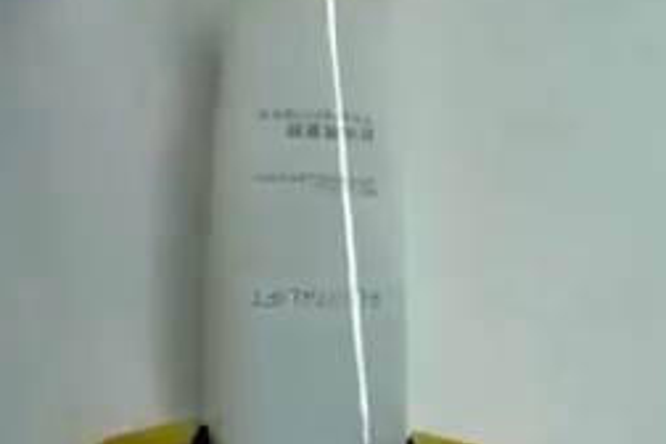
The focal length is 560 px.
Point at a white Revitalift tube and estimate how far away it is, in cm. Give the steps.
Position in the image: (305, 249)
Edge pixels: (207, 309), (403, 309)
Apparent size = 403 − 207 = 196 px
Actual size ≈ 3.7 cm
Depth = focal length × actual size ÷ apparent size = 560 × 3.7 ÷ 196 = 10.6 cm
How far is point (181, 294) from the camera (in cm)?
13.6
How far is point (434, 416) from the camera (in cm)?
13.5
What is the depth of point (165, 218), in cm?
14.2
